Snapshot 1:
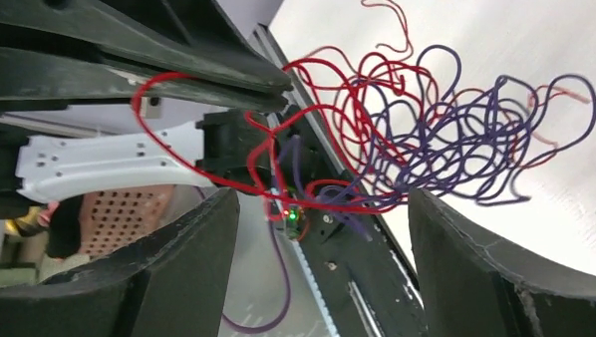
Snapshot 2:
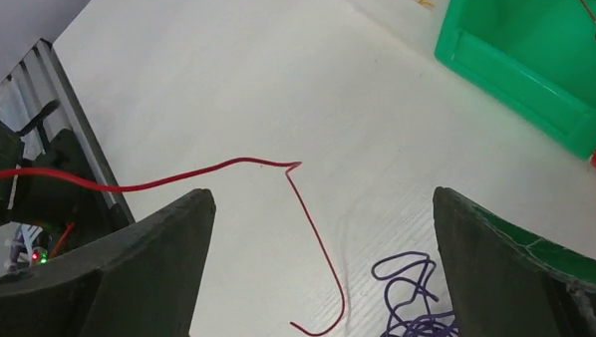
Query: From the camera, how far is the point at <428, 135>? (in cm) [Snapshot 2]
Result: 31.2
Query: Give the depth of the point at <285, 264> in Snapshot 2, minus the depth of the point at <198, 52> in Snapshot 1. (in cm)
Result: 18.8
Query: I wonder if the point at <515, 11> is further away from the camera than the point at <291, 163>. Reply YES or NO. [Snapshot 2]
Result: NO
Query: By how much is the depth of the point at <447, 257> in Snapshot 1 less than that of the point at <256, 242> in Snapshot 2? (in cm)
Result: 25.8
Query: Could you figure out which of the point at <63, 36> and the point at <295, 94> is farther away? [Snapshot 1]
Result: point at <295, 94>
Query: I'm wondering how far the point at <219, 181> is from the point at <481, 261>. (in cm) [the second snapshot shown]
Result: 31.8
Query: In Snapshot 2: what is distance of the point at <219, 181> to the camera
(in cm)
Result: 39.8
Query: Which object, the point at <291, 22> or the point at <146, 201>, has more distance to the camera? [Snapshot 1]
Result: point at <146, 201>
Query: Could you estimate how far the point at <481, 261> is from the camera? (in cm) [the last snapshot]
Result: 10.1
